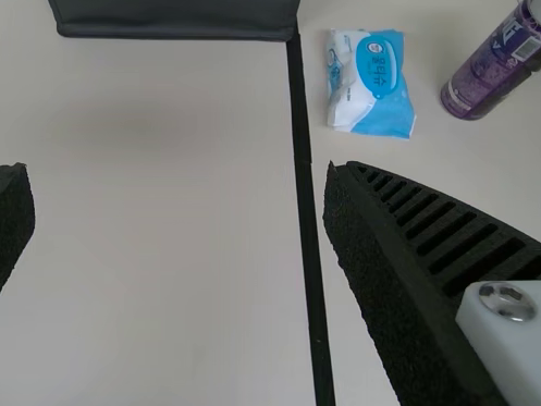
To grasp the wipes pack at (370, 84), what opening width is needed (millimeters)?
The wipes pack at (370, 84): about 88 millimeters.
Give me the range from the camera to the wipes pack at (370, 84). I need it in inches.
Roughly 18 inches from the viewpoint.
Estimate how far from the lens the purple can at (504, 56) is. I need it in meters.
Its depth is about 0.40 meters.
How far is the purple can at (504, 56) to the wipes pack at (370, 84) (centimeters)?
Roughly 12 centimeters.
